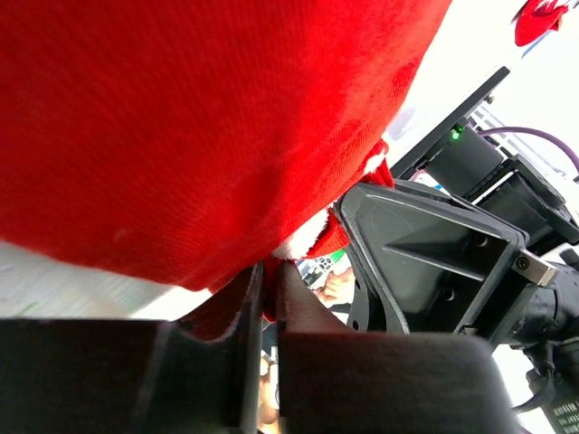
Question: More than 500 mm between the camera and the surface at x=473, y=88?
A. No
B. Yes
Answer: A. No

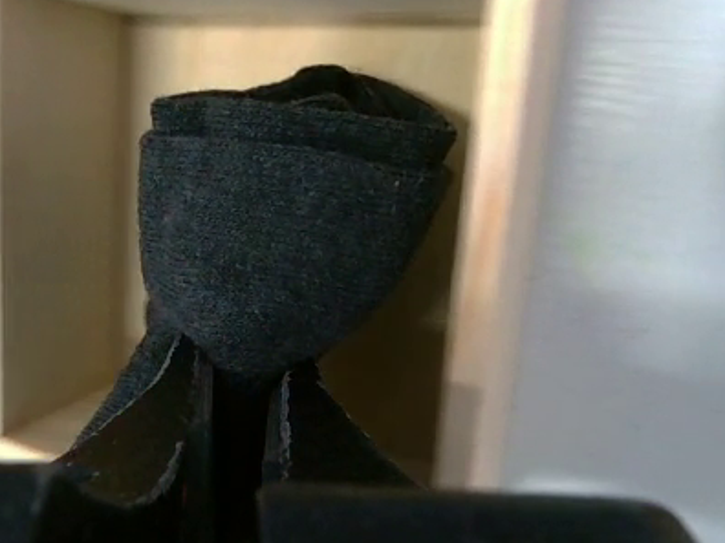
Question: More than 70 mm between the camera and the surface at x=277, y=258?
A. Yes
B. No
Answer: A. Yes

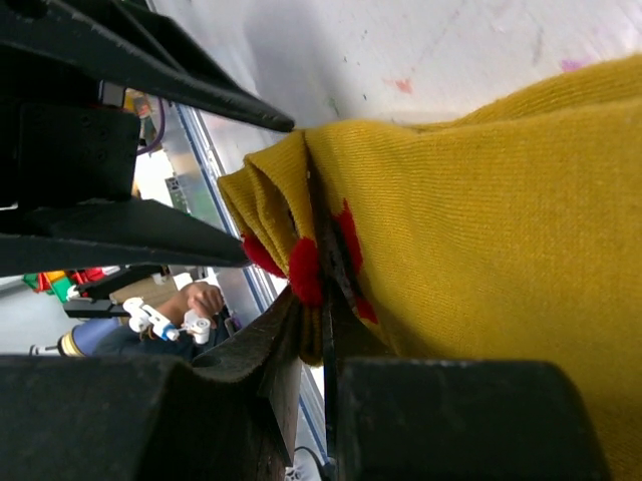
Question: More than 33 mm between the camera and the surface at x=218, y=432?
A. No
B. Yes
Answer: B. Yes

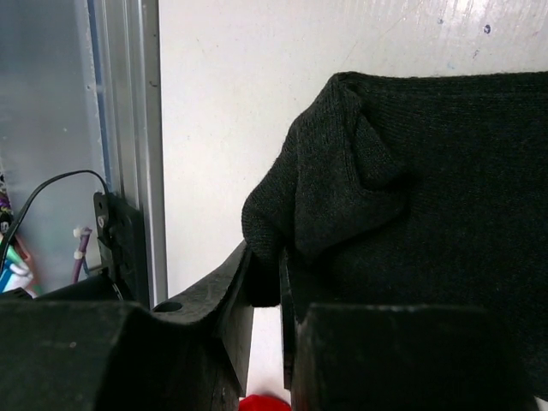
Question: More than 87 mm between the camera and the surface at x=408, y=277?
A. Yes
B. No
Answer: A. Yes

